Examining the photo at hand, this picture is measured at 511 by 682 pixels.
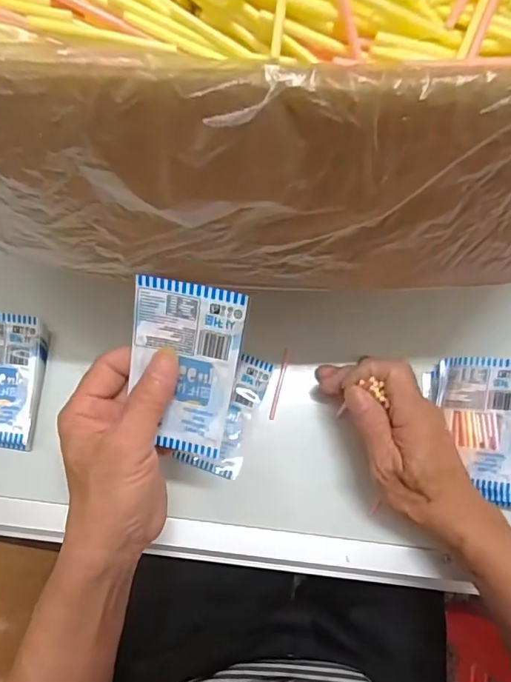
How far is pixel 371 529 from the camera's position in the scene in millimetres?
402

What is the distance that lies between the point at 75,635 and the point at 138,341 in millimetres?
189

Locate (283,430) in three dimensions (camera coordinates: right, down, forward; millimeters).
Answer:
(23, 82, 419)

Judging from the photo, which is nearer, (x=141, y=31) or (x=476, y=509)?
(x=141, y=31)

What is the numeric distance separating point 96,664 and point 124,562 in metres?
0.075

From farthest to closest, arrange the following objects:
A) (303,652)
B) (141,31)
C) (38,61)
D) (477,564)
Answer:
(303,652), (477,564), (141,31), (38,61)

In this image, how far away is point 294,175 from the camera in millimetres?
246

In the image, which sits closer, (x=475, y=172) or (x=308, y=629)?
(x=475, y=172)

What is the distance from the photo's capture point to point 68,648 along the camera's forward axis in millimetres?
261

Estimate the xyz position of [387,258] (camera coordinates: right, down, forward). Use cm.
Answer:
(7.3, -4.1, 30.3)

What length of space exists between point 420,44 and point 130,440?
0.227 metres

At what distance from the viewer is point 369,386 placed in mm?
369

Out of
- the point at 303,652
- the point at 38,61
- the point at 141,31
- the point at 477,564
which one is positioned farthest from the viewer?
the point at 303,652

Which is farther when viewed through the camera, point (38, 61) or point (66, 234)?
point (66, 234)

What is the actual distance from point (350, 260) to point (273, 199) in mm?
68

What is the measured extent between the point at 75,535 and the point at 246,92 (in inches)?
9.27

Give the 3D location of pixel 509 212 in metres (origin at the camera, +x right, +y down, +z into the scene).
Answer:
(0.125, -0.058, 0.278)

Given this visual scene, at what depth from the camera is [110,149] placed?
22.5 centimetres

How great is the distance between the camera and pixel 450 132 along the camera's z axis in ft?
0.767

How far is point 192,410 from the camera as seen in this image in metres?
0.309

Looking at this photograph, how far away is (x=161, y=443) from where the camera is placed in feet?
1.025

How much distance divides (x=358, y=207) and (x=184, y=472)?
0.773 ft

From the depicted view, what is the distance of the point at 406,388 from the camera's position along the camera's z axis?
0.354 meters
